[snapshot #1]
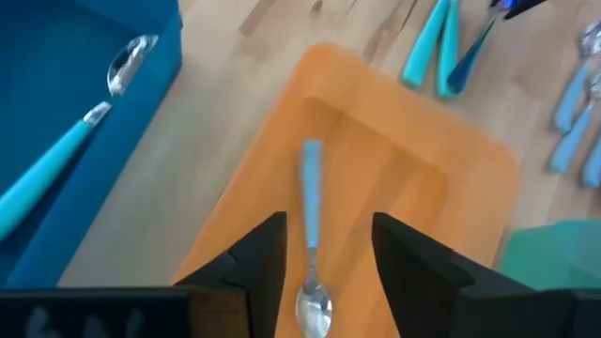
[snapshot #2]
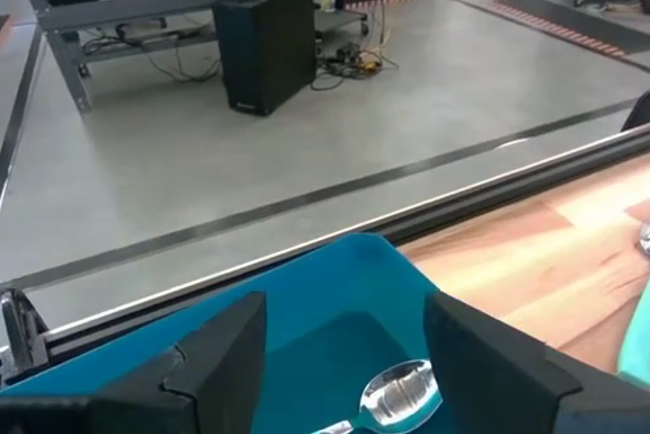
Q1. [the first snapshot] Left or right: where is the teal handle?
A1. left

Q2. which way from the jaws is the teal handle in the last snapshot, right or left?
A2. right

